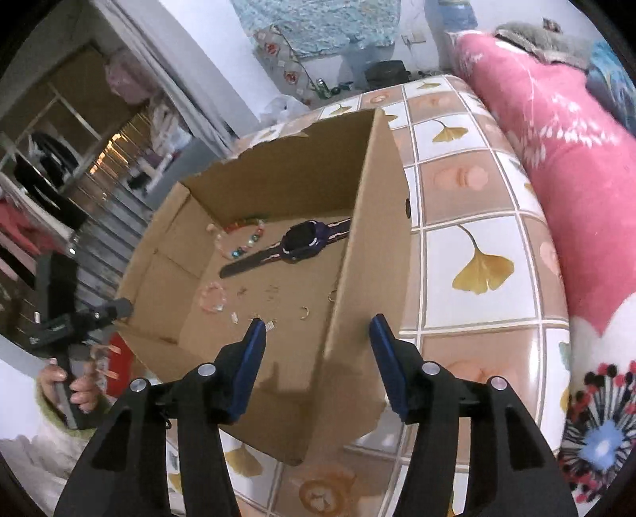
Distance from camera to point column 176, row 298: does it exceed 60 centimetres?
nope
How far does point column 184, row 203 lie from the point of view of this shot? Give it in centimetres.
32
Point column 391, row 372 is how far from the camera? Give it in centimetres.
8
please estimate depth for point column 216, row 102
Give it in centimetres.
141
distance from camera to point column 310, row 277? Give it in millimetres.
249
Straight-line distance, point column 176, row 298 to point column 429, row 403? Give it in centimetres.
34
